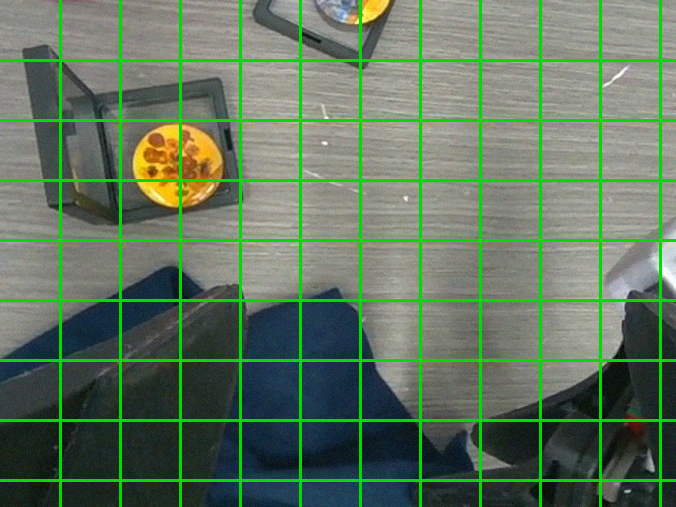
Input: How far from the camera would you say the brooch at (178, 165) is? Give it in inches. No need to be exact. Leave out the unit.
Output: 14
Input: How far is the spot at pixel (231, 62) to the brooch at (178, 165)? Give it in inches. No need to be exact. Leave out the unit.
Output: 3
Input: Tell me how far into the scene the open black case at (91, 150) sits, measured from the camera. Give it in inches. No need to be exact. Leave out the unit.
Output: 14
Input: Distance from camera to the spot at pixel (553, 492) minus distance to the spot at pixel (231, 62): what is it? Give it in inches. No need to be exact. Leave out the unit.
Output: -6
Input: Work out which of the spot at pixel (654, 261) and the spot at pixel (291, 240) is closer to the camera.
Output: spot at pixel (654, 261)
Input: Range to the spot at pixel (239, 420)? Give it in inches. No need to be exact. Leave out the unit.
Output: 13
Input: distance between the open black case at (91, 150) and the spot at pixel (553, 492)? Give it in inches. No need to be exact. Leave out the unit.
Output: 11
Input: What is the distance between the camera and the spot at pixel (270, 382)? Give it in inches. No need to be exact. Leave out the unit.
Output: 13
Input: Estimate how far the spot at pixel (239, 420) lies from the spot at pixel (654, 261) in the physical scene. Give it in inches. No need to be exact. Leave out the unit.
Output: 8
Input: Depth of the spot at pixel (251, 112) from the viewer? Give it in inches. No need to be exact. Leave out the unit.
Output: 15
